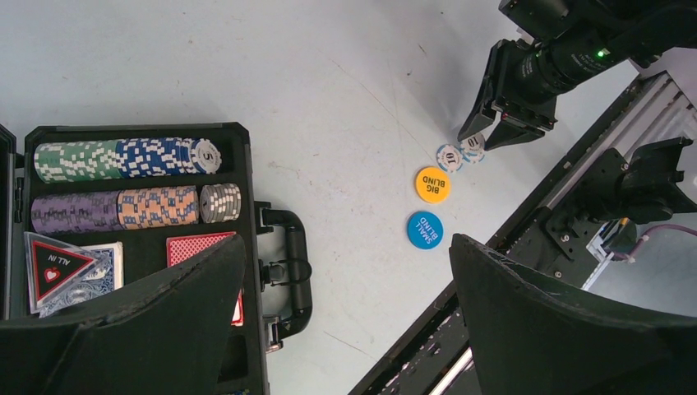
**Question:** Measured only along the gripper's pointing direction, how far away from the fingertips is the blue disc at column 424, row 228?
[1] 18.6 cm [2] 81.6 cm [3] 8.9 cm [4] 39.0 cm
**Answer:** 1

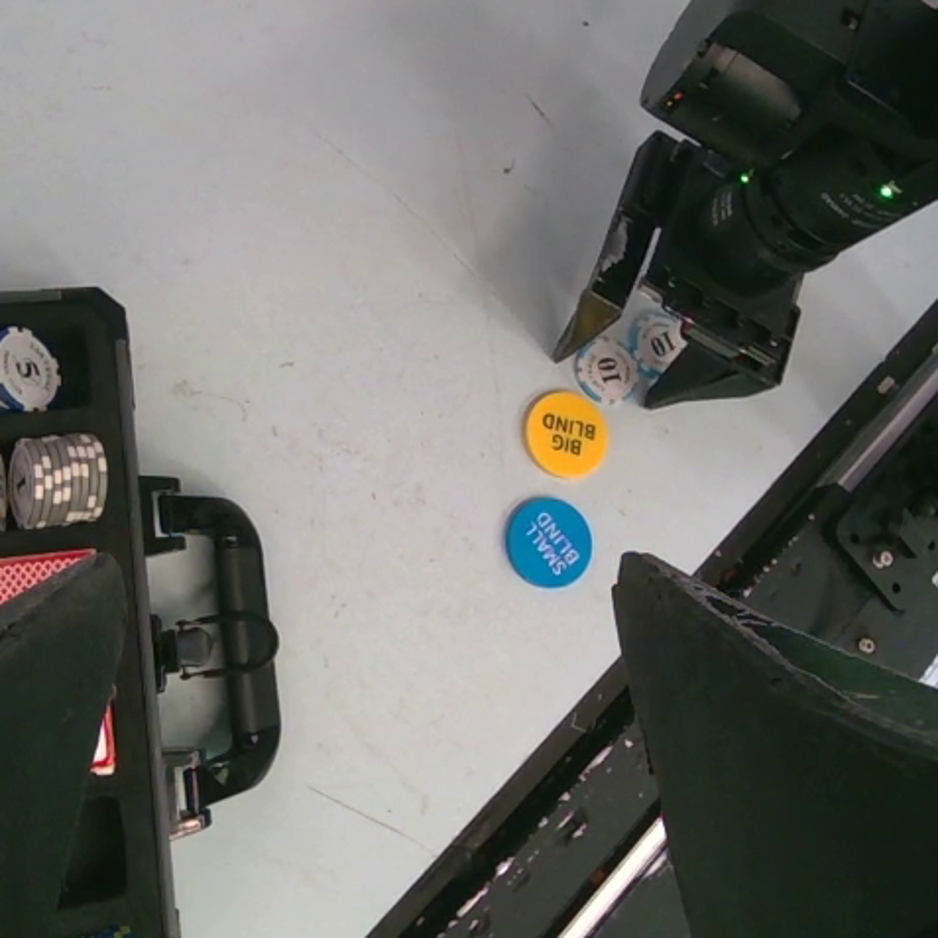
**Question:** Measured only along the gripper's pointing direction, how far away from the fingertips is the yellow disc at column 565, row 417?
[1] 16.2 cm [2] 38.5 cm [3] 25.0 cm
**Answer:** 3

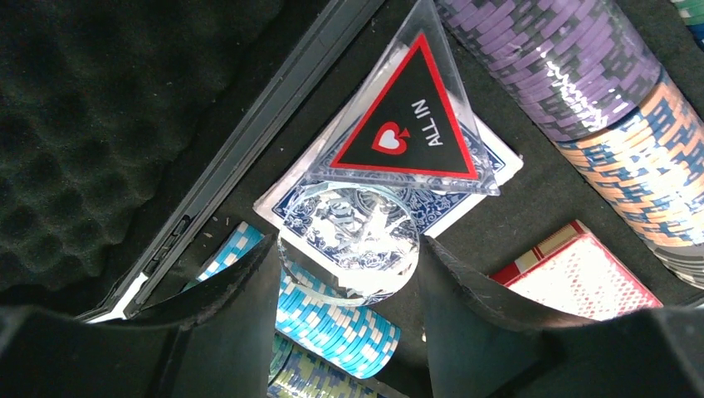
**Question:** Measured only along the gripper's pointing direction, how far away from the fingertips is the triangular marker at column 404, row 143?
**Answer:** 1.1 cm.

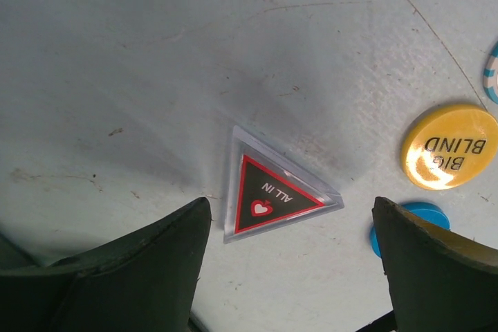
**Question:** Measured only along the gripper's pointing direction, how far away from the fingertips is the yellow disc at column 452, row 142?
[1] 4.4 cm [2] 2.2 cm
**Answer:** 2

